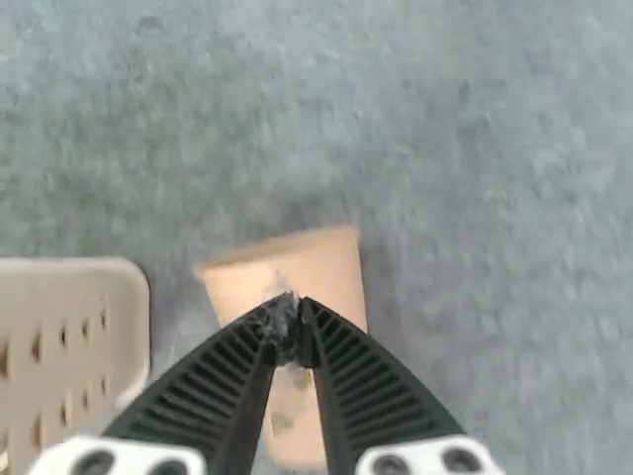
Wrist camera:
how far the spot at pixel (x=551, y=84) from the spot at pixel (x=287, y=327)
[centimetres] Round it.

It's about 21 centimetres.

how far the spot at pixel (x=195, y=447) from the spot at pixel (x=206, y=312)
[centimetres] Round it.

It's about 17 centimetres.

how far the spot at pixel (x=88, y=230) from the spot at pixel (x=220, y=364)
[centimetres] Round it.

It's about 18 centimetres.

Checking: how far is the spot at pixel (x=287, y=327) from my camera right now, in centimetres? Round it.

Approximately 12 centimetres.

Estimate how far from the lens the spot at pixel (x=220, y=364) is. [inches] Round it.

Roughly 4 inches from the viewpoint.

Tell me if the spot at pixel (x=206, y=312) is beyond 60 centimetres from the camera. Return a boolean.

false

